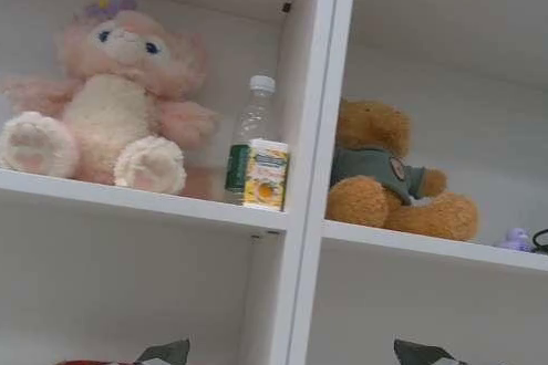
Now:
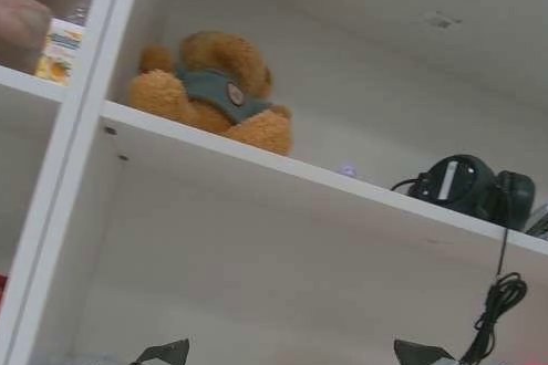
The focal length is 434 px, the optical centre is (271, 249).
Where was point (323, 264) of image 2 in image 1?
[472, 311]
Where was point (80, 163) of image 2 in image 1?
[310, 287]
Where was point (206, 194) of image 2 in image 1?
[357, 259]
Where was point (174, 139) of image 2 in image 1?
[388, 247]
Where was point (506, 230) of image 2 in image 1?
out of view
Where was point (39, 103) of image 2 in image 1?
[253, 227]
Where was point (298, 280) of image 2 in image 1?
[451, 330]
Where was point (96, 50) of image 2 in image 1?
[311, 172]
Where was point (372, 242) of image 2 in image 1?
[516, 282]
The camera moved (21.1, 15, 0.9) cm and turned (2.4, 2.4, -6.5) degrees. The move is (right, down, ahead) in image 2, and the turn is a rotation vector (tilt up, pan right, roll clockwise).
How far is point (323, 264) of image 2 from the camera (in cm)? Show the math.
Same point in image 1: (472, 311)
Lens distortion: small
Corrected for the turn = (472, 311) rotated by (-2.4, -2.4, 6.5) degrees = (443, 350)
Parallax in x = 443 - 323 = 120 px
Pixels from centre = 443 - 271 = 172 px
Depth = (focal length × move right - pixels from centre × move ahead) / parallax = (434 × 21.1 - 172 × 0.9) / 120 = (9157.4 - 154.8) / 120 = 9002.6 / 120 = 75.0 cm
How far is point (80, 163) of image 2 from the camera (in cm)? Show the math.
Same point in image 1: (310, 287)
Lens distortion: small
Corrected for the turn = (310, 287) rotated by (-2.4, -2.4, 6.5) degrees = (286, 308)
Parallax in x = 286 - 80 = 206 px
Pixels from centre = 286 - 271 = 15 px
Depth = (focal length × move right - pixels from centre × move ahead) / parallax = (434 × 21.1 - 15 × 0.9) / 206 = (9157.4 - 13.5) / 206 = 9143.9 / 206 = 44.4 cm
